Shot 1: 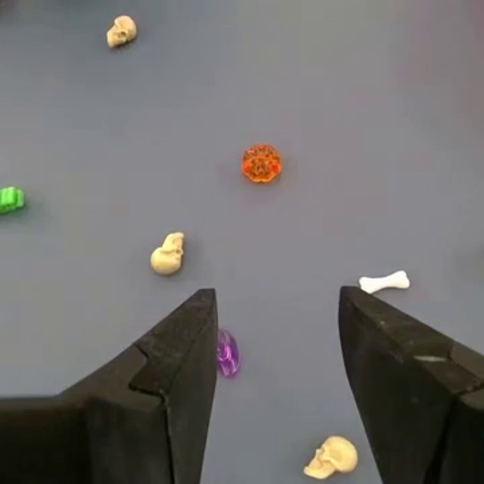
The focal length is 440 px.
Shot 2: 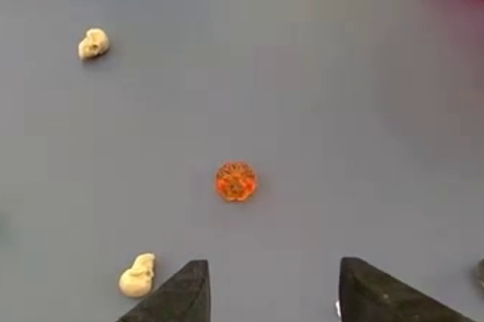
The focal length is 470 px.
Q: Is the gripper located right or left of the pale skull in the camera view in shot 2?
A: Right
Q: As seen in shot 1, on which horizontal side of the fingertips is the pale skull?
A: Right
